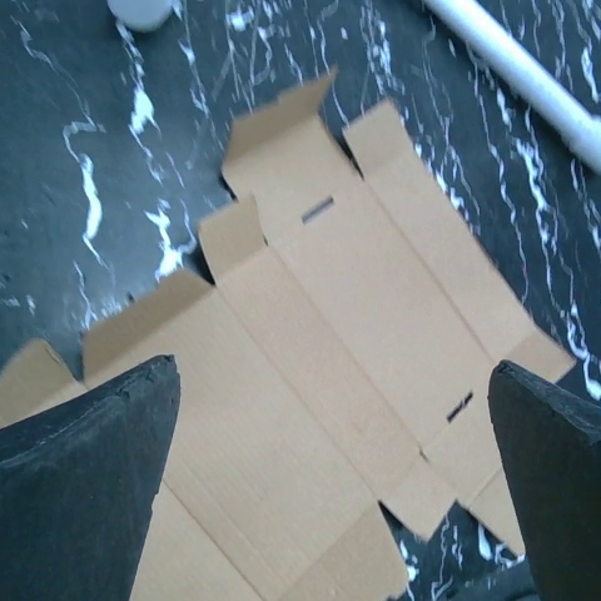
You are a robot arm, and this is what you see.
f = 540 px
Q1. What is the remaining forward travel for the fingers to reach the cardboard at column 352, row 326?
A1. Roughly 0.144 m

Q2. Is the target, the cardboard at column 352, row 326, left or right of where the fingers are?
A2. Right

